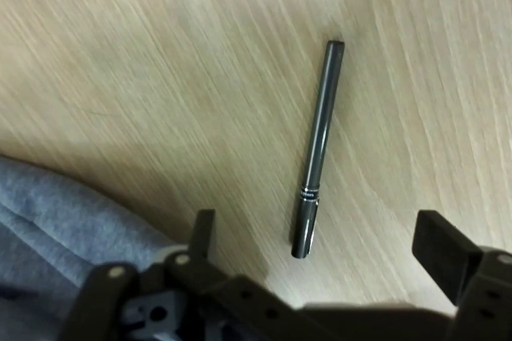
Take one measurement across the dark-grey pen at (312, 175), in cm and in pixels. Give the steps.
Physical size ≈ 13.3 cm
Edge pixels: (299, 258), (334, 40)
Size in the image = √((334 - 299)² + (258 - 40)²) = 221 px
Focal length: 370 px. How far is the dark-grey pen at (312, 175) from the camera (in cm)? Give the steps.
Depth = focal length × physical size / size in the image = 370 × 13.3 / 221 = 22.3 cm
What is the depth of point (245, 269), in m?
0.26
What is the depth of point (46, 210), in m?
0.21
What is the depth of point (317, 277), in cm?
25.9
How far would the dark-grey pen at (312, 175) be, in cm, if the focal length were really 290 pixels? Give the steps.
Depth = focal length × physical size / size in the image = 290 × 13.3 / 221 = 17.5 cm
